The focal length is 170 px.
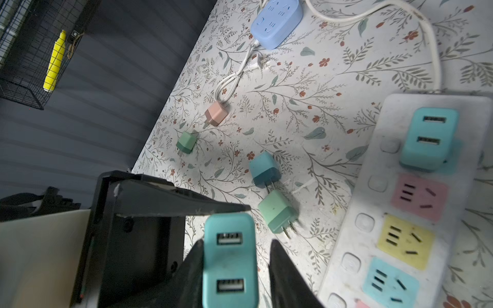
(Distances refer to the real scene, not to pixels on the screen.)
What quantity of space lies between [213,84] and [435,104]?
43.7 cm

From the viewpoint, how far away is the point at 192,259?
0.247 feet

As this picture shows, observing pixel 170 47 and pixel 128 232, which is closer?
pixel 128 232

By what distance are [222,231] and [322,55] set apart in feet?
1.106

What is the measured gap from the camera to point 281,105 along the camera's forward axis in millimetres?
327

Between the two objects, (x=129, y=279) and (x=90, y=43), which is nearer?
(x=129, y=279)

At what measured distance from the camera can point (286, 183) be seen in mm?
279

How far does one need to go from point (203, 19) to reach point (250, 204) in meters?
0.683

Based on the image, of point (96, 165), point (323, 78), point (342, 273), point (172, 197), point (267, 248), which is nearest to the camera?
point (172, 197)

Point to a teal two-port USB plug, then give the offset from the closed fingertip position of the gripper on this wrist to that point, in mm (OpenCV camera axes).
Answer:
(229, 261), offset (-3, -3, -16)

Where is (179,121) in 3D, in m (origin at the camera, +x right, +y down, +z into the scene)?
(-0.183, -0.084, 0.543)

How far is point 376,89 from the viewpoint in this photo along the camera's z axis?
0.239m

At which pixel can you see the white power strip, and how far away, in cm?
(400, 213), 16.9 cm

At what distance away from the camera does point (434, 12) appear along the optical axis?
225 mm

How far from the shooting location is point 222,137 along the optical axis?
0.401m

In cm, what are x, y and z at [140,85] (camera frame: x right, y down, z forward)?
(-34.0, -20.9, 60.6)

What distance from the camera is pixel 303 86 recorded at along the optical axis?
1.020 ft

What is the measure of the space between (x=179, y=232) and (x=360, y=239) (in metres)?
0.183

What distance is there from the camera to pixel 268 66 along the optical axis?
37.8 cm
